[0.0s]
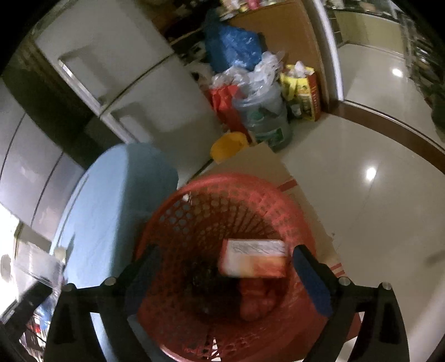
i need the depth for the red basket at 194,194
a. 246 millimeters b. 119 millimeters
a. 246 millimeters
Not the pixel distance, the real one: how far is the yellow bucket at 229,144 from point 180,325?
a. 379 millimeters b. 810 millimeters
b. 810 millimeters
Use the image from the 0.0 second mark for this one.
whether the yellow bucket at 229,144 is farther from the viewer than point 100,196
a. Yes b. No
a. Yes
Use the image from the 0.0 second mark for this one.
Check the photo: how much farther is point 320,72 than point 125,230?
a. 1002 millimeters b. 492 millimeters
b. 492 millimeters
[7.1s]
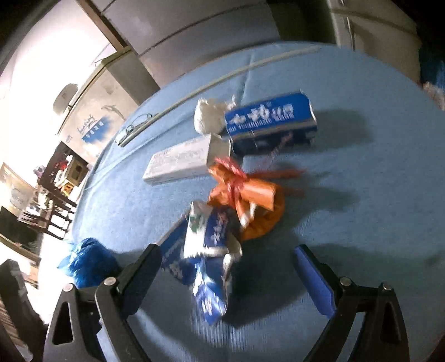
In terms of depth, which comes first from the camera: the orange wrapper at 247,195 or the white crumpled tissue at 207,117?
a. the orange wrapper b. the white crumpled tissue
a. the orange wrapper
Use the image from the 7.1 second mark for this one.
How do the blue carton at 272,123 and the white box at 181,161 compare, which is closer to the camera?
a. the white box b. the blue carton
b. the blue carton
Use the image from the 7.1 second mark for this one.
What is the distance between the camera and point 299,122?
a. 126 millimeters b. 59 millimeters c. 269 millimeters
a. 126 millimeters
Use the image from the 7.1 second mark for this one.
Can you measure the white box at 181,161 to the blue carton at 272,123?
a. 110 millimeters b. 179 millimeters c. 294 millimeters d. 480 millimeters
a. 110 millimeters
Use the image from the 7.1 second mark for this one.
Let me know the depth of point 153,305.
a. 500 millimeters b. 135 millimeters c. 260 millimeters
b. 135 millimeters
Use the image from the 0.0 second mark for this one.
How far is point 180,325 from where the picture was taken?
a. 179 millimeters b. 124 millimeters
a. 179 millimeters
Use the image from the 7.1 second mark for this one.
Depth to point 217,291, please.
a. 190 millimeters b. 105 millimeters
b. 105 millimeters
